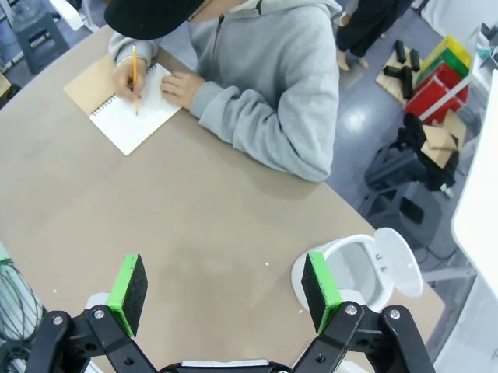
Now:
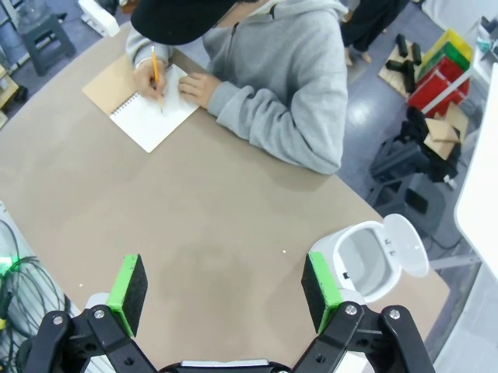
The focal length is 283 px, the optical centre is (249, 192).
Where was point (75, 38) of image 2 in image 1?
[70, 37]
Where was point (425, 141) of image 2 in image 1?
[422, 149]
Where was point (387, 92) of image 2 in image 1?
[384, 99]
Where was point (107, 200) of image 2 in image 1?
[83, 204]
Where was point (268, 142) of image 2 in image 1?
[253, 146]
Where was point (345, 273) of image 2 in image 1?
hidden
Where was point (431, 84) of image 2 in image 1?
[429, 90]
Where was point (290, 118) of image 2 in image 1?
[276, 121]
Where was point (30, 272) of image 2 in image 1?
[10, 274]
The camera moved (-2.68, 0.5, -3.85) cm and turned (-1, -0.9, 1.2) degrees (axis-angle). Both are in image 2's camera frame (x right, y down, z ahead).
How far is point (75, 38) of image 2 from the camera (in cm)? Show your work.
In image 1: (70, 37)
Lens distortion: too large to triangulate
Depth: about 159.9 cm
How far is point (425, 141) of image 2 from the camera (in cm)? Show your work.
In image 1: (422, 149)
Lens distortion: too large to triangulate
Depth: about 122.1 cm
